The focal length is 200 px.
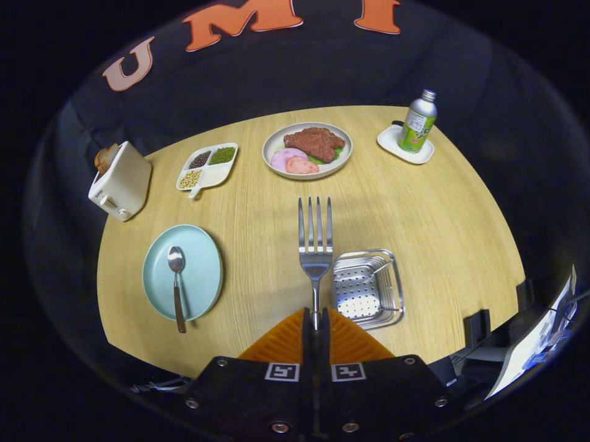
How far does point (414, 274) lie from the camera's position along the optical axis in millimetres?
282

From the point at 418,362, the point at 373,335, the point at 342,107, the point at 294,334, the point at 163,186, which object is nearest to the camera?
the point at 418,362

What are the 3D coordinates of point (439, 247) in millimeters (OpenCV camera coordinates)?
(259, 54, 295)

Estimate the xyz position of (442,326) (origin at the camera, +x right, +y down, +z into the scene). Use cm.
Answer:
(24.6, 20.8, 22.7)

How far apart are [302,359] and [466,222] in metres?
0.423

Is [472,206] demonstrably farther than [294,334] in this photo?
Yes

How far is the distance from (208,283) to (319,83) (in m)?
0.673

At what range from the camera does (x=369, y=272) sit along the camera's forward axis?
11.40 inches

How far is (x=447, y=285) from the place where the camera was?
25.9cm

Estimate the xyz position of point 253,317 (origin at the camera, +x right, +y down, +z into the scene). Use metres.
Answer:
(-0.074, 0.183, 0.296)

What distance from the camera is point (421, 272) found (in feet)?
0.921

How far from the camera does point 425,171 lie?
14.98 inches

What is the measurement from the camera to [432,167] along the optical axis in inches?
15.08

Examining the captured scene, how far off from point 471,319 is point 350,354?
32.3 centimetres

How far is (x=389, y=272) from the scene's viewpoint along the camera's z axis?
0.870 feet

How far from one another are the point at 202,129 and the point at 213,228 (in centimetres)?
53.3

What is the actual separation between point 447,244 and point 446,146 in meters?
0.348

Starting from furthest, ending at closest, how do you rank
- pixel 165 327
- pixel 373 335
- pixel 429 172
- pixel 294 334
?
pixel 429 172 → pixel 165 327 → pixel 373 335 → pixel 294 334

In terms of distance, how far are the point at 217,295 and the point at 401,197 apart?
401 mm

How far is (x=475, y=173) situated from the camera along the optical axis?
35.6cm

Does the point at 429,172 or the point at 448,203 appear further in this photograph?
the point at 429,172

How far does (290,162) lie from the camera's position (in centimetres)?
42.3

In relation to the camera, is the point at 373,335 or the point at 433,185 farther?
the point at 433,185
